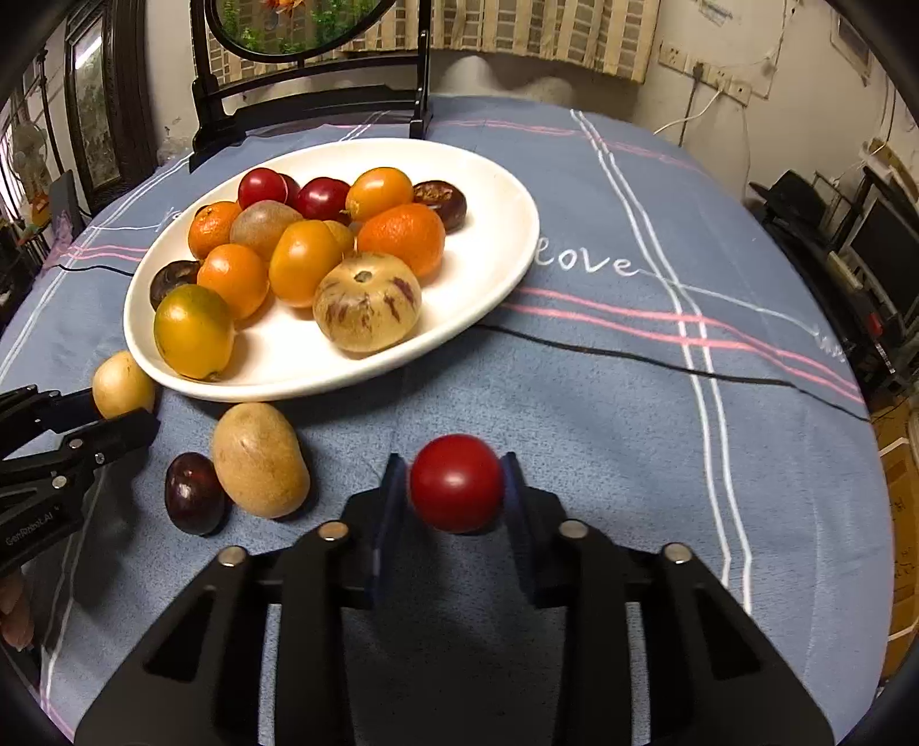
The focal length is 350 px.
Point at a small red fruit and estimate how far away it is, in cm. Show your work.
Position in the image: (456, 481)
Endpoints: (409, 484), (504, 484)
Size in the image = 504 − 409 = 95 px
Real size ≈ 3.0 cm
Distance = focal length × real size / size in the image = 350 × 3.0 / 95 = 11.1 cm
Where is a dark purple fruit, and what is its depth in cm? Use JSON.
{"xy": [194, 492], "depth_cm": 9.4}
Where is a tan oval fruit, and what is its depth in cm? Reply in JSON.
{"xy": [259, 458], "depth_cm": 9.5}
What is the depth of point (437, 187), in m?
0.196
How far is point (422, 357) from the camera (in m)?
0.154
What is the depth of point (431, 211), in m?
0.159
